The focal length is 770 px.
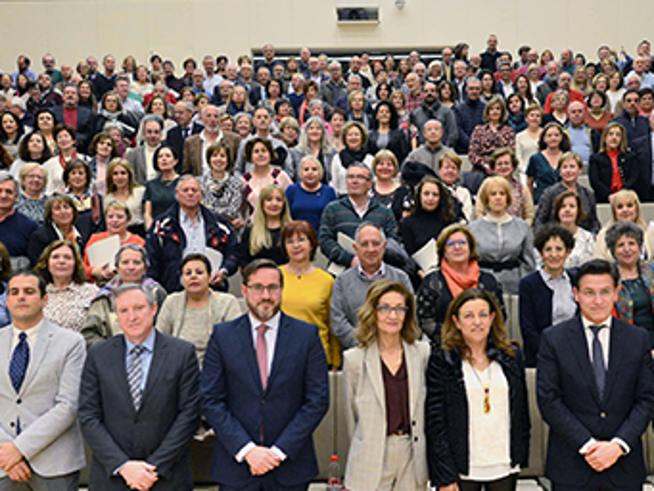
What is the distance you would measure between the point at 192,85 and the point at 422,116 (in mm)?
3894

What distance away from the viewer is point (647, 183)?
5582 millimetres

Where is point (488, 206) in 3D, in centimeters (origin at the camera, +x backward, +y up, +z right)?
(-404, 20, 85)

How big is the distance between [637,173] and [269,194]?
9.41 feet

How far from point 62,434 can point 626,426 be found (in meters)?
2.01

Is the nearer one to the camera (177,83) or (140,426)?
(140,426)

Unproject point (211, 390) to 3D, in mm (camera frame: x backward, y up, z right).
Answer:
(-2782, -521, -407)

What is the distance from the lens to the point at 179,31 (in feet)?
49.9

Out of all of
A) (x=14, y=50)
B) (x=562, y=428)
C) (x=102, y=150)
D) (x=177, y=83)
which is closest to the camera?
(x=562, y=428)

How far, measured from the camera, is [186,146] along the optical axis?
5515 mm

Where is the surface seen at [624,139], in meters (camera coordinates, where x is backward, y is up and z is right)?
(-5.42, 0.76, 2.12)

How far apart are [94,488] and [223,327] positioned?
0.73 meters

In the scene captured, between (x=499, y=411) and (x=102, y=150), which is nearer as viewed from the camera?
(x=499, y=411)

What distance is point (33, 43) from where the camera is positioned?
15.0m

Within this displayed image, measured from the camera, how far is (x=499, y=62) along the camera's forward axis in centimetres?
892

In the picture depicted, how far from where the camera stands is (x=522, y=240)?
4.03 metres

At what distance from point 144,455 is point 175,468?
118 mm

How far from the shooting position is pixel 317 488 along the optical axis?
10.1 ft

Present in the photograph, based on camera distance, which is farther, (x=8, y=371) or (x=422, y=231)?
(x=422, y=231)

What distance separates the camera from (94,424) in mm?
2759

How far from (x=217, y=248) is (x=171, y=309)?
887 millimetres

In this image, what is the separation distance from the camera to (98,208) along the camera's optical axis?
4700mm

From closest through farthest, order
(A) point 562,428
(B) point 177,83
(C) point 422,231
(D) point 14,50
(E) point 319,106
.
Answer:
(A) point 562,428, (C) point 422,231, (E) point 319,106, (B) point 177,83, (D) point 14,50
